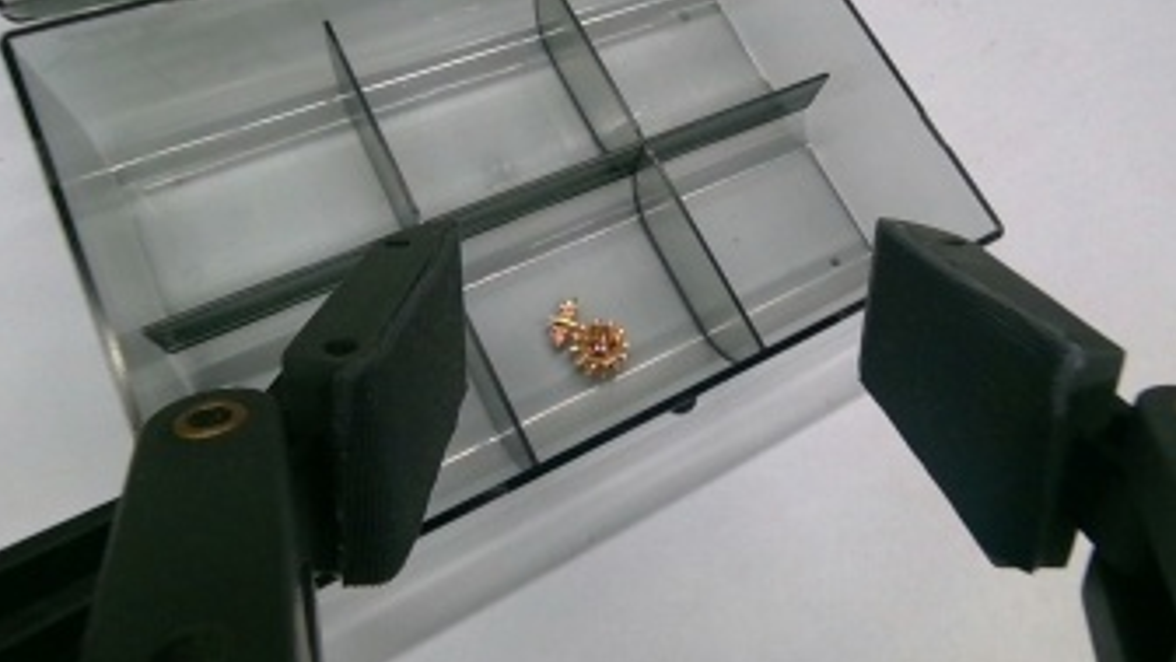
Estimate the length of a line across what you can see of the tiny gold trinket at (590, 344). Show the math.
Actual size ≈ 2.2 cm
Edges: (550, 321), (626, 365)
Apparent size = √((626 - 550)² + (365 - 321)²) = 88 px
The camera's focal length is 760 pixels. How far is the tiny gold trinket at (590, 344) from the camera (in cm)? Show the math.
Distance = focal length · actual size / apparent size = 760 · 2.2 / 88 = 19.0 cm
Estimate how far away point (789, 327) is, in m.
0.21
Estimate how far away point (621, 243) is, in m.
0.20
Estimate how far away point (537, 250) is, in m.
0.20
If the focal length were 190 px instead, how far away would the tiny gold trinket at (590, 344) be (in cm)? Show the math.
Distance = focal length · actual size / apparent size = 190 · 2.2 / 88 = 4.8 cm
